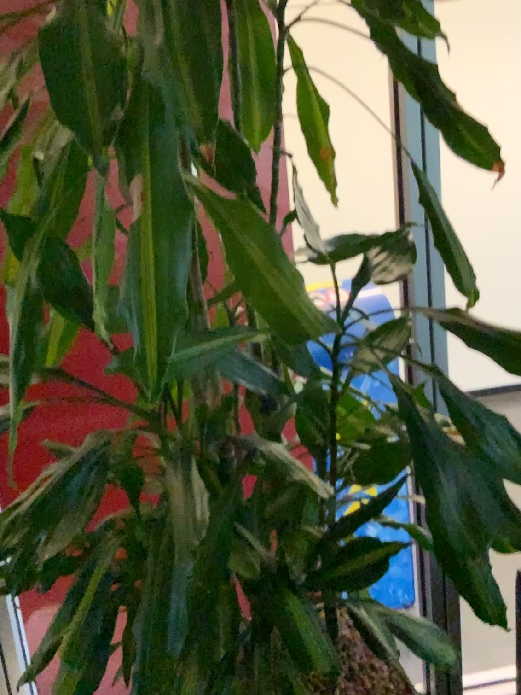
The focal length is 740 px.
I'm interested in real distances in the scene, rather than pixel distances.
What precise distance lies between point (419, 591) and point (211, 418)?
1.08 metres

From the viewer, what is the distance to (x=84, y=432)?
1280 mm

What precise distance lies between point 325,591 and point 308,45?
9.89 ft

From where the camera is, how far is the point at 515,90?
385cm

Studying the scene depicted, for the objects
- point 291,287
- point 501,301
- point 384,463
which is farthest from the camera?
point 501,301

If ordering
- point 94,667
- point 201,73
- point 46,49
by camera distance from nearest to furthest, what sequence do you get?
point 201,73 < point 46,49 < point 94,667

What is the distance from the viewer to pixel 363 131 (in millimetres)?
3797

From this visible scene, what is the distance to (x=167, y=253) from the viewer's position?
493 mm

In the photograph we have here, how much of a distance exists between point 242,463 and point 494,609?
13.2 inches

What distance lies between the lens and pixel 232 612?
894 mm

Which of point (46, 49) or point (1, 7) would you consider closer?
point (46, 49)

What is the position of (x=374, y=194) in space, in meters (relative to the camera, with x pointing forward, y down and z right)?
(3.93, -0.82, 0.61)

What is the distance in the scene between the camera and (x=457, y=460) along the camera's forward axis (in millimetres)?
754

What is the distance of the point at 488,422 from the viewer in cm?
84

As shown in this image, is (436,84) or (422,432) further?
(436,84)

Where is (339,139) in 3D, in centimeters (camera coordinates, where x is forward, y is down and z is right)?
(380, -108, 41)

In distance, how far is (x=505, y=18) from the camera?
3.71 metres

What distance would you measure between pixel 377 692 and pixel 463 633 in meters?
1.09

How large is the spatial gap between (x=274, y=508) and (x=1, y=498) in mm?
809

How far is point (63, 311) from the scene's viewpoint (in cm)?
104

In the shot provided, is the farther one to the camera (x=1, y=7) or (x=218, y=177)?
(x=1, y=7)

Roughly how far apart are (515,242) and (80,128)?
3.81m

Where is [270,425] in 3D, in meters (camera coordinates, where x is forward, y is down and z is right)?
(1.08, 0.11, 0.01)
